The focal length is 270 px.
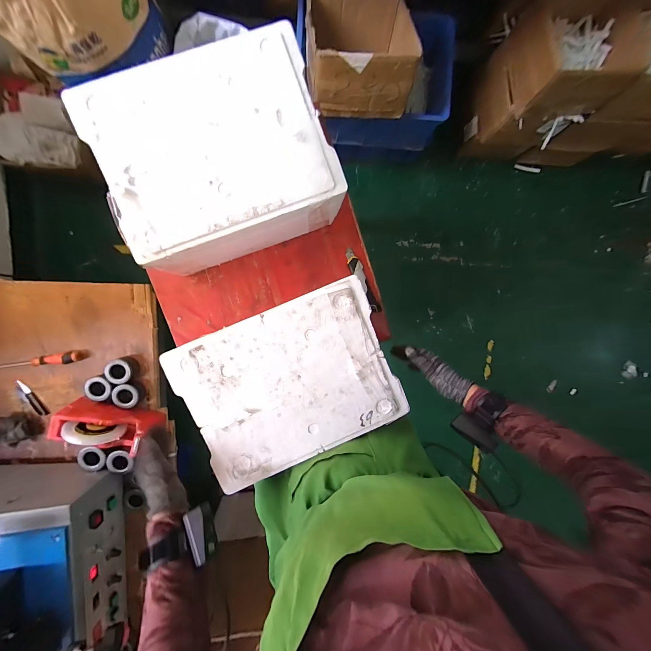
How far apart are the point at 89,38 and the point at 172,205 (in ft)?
2.359

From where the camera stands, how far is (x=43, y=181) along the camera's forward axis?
112.1 cm

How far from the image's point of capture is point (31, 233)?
1145 millimetres

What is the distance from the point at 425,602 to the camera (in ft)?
0.684

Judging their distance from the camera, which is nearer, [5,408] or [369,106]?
[5,408]

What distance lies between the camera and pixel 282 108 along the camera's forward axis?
0.459 metres

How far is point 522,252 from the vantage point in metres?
1.354

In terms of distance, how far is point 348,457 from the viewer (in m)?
0.457

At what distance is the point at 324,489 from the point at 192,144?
0.592m

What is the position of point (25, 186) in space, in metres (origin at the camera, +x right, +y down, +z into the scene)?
(-1.206, -0.558, 1.099)

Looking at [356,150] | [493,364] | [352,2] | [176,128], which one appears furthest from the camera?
[493,364]

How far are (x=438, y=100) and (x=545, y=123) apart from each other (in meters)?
0.415

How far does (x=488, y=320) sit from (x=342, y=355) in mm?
1241

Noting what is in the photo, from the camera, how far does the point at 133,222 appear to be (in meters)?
0.447

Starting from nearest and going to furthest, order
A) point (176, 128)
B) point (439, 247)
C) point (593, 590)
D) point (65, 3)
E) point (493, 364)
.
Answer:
1. point (593, 590)
2. point (176, 128)
3. point (65, 3)
4. point (439, 247)
5. point (493, 364)

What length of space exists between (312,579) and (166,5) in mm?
1766

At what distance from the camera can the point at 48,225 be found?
117.1 centimetres

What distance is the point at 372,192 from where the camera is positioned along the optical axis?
131.7 centimetres

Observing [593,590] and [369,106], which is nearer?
[593,590]

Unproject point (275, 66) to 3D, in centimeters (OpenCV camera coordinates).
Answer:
(-8.2, -42.6, 44.9)

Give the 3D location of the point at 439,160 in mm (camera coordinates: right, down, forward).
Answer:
(530, -767, 1269)

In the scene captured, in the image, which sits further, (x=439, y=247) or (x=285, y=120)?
(x=439, y=247)

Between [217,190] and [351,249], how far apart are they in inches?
13.04
